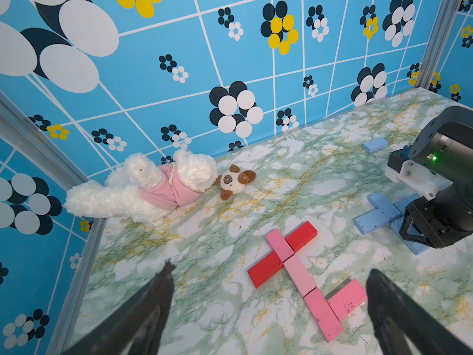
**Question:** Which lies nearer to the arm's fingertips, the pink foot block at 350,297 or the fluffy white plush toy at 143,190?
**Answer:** The pink foot block.

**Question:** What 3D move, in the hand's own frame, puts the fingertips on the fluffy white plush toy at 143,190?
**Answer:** Left: 251 mm, down: 135 mm, forward: 280 mm.

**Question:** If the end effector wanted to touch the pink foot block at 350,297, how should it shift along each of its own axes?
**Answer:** Right: 133 mm, down: 228 mm, forward: 131 mm.

